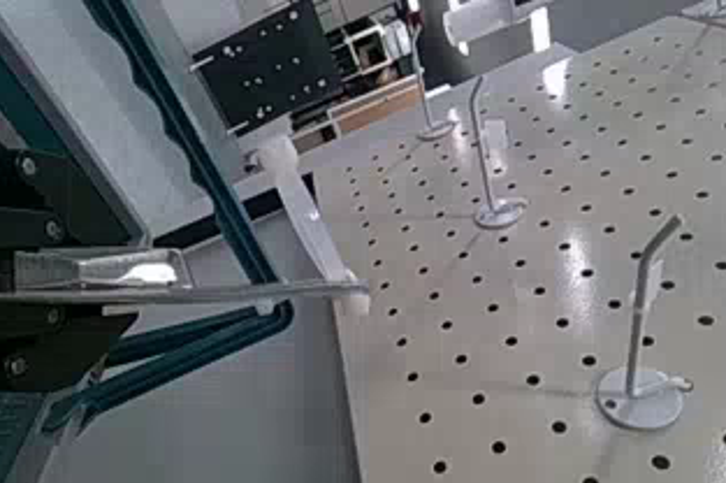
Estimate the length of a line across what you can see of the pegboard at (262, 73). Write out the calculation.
Physical span ≈ 113.0 cm
Edges: (216, 97), (326, 42)
Span in the image = sqrt((326 - 216)^2 + (97 - 42)^2) = 123 px
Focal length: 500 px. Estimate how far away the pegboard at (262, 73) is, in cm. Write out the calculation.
Distance = focal length * physical span / span in the image = 500 * 113.0 / 123 = 459.3 cm
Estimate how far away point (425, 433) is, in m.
0.254
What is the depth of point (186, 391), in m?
0.402
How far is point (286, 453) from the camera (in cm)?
32.0
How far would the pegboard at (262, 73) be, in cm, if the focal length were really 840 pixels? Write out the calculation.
Distance = focal length * physical span / span in the image = 840 * 113.0 / 123 = 771.7 cm
